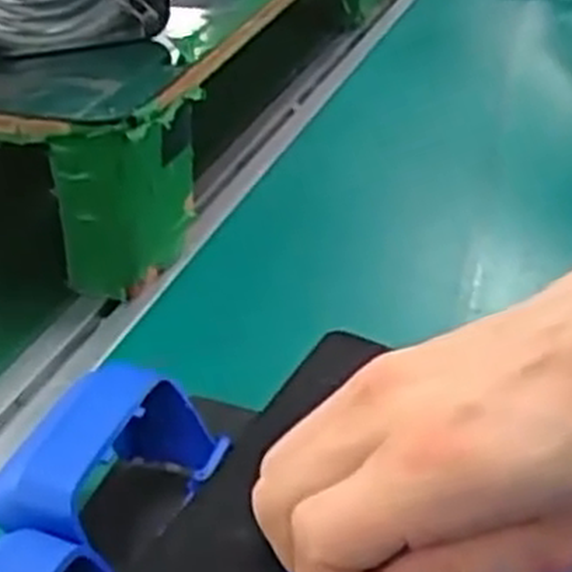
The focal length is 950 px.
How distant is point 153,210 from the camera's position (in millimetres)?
514

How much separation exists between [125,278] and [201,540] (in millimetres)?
232

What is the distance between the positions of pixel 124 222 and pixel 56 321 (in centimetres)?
6.4

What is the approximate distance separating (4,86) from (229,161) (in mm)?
214

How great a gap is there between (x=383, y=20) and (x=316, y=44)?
105 millimetres

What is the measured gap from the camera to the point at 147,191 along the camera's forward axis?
1.639 feet

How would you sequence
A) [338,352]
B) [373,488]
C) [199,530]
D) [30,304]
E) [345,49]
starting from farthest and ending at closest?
[345,49]
[30,304]
[338,352]
[199,530]
[373,488]

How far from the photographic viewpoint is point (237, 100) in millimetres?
772

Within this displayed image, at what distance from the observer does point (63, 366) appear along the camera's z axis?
467 millimetres

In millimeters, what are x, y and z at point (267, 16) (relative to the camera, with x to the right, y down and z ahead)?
(-13, -185, 644)

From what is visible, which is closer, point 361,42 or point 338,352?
point 338,352

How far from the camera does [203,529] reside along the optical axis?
31.6 centimetres

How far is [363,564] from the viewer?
26.0 cm

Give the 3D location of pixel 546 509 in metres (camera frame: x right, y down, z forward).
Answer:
(0.067, 0.057, 0.258)

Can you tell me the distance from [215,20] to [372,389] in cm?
39.0

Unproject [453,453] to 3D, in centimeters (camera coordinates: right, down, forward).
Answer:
(4.2, 4.2, 25.1)

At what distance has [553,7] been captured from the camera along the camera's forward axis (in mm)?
1033

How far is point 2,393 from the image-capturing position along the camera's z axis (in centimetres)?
44.6

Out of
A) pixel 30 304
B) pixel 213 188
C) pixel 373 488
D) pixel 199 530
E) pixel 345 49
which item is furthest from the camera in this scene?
pixel 345 49

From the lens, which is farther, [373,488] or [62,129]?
[62,129]

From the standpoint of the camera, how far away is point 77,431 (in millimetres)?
338

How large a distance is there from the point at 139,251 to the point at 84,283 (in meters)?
0.035
